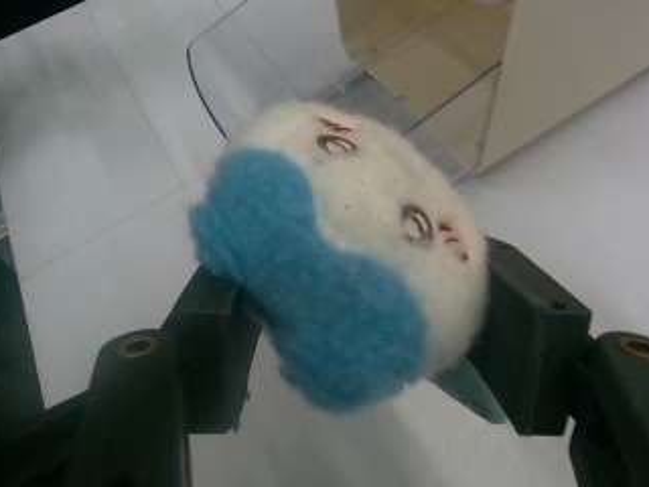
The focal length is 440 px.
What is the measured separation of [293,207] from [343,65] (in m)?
0.245

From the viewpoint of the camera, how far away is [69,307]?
232 mm

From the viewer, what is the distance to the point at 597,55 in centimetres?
18.2

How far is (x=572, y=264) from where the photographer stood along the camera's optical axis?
19.6 centimetres

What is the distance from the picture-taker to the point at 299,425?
18.4 cm

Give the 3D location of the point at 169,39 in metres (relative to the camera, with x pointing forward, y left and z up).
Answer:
(0.330, 0.117, 0.154)

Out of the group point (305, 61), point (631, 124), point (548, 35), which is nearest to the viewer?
point (548, 35)

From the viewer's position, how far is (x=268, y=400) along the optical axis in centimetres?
19.1

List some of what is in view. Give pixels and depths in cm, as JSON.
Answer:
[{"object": "plush", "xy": [347, 252], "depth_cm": 6.6}]

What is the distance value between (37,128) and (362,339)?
1.086ft

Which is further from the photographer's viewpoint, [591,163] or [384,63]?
[384,63]

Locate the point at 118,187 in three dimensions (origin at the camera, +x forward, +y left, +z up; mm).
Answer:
(267, 126, 34)

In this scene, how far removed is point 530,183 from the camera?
0.719 ft

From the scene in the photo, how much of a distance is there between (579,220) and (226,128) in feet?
0.665

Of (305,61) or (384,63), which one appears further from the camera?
(305,61)

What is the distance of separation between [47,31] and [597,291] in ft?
1.422

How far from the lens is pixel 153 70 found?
0.316m

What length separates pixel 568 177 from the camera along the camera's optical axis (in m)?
0.217
